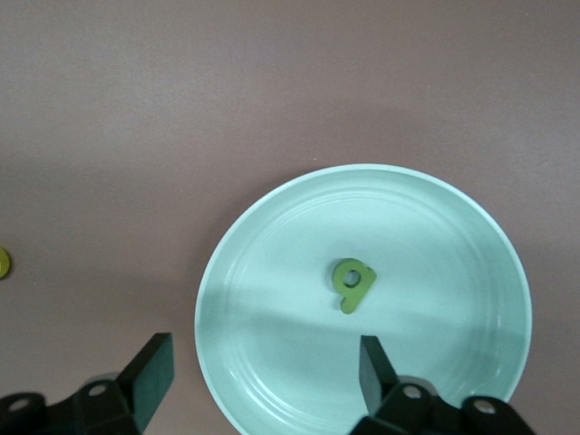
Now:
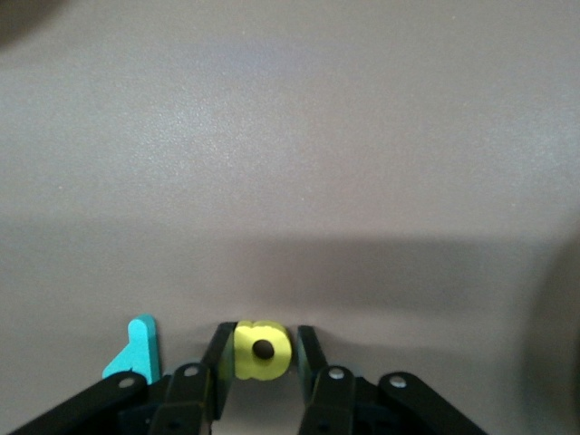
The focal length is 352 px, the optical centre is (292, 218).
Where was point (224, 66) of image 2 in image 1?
out of view
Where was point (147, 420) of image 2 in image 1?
on the gripper
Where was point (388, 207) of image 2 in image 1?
[99, 181]
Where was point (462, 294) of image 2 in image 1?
[145, 245]
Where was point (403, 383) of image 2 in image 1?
on the gripper
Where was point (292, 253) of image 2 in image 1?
[35, 204]
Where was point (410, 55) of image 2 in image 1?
[119, 80]
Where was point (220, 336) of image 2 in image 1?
on the gripper
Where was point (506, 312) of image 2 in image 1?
[172, 260]
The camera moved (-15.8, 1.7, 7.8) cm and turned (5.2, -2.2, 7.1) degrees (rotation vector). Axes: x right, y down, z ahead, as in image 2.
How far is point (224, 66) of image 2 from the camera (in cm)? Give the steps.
Same point in image 1: out of view, so can't triangulate
Depth by eye ~ 15.2 cm
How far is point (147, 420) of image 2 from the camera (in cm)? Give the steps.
Same point in image 1: it moves with the camera, so can't triangulate
Depth by eye ~ 10.4 cm
